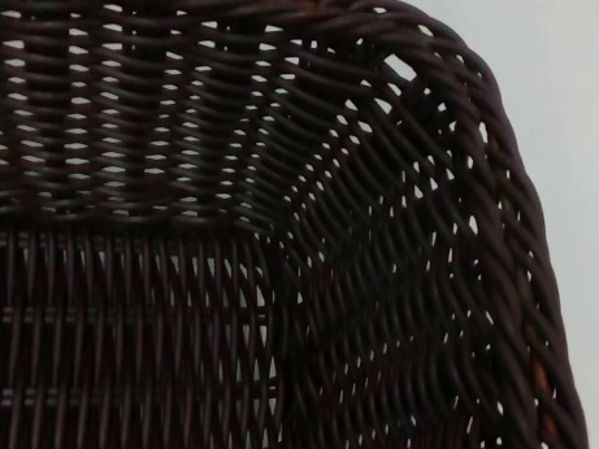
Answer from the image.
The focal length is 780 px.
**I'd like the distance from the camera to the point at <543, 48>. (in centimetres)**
approx. 40 centimetres

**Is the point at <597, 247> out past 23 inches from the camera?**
no

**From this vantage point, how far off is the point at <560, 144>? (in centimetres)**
approx. 38 centimetres

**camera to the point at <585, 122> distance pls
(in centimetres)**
approx. 39 centimetres

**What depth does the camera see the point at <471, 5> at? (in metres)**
approx. 0.40 metres

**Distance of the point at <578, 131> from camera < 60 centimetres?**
yes

